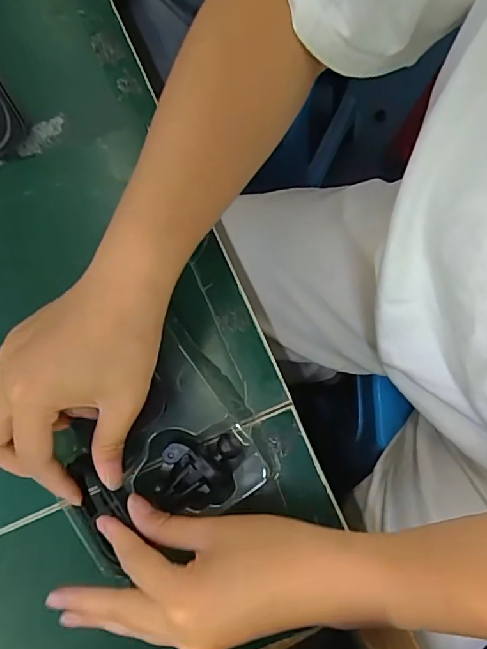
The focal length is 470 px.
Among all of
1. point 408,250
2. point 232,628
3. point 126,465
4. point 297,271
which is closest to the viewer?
point 232,628

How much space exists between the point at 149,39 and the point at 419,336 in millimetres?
493

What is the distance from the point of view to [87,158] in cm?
38.9

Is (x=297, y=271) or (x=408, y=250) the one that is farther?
(x=297, y=271)

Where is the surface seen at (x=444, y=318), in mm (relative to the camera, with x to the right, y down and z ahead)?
(156, -3, 358)

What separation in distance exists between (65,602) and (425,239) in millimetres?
319

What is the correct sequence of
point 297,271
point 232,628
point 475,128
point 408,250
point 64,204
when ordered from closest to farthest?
point 232,628 → point 475,128 → point 408,250 → point 64,204 → point 297,271

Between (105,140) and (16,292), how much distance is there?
0.138 metres

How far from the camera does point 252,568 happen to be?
0.231 m

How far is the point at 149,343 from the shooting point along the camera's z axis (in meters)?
0.262

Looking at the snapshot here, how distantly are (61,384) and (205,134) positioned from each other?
175 mm

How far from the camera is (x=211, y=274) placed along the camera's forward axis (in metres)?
0.350

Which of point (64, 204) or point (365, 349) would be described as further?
point (365, 349)

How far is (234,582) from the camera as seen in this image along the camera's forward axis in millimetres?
226

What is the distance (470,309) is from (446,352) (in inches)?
3.63

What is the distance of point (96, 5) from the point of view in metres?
0.405

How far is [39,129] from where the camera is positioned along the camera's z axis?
391 mm

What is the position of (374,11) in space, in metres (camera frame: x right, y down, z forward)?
(0.073, -0.169, 0.267)

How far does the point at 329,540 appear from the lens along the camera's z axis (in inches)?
9.89

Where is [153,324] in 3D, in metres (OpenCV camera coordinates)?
(-0.048, 0.001, 0.261)

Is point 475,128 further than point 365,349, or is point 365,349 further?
point 365,349

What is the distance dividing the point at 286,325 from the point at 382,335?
0.413 ft

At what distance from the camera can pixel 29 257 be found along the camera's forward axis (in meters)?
0.374
